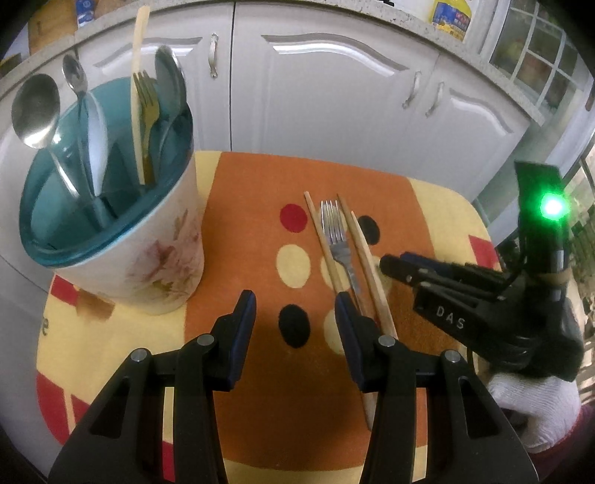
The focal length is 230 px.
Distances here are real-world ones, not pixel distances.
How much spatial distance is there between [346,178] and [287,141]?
343 millimetres

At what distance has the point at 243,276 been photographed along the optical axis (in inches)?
7.40

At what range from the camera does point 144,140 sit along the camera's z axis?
117mm

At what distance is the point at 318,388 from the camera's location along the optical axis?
0.147m

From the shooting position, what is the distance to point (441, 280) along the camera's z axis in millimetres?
122

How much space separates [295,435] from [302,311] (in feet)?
0.333

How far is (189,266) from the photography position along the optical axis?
138 mm

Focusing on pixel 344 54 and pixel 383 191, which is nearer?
pixel 383 191

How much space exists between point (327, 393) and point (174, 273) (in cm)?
13.8

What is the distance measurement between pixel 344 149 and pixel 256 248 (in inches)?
18.71

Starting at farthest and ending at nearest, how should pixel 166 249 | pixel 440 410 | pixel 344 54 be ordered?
1. pixel 344 54
2. pixel 166 249
3. pixel 440 410

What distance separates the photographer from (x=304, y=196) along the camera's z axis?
0.246 m

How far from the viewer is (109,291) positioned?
89mm

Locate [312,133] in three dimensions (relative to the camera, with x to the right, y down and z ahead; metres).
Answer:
(0.047, -0.277, 0.531)

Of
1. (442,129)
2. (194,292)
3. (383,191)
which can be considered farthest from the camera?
(442,129)

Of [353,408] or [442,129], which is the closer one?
[353,408]

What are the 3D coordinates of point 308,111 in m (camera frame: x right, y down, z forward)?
(0.034, -0.312, 0.475)

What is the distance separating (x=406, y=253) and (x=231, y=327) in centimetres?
17.7

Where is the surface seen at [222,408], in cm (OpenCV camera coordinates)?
(-5.2, 11.9, 12.9)

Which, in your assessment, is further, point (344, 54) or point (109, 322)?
point (344, 54)

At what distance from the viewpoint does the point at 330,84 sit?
413 mm

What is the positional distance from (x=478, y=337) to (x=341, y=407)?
0.114 metres

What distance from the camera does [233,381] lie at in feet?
0.227
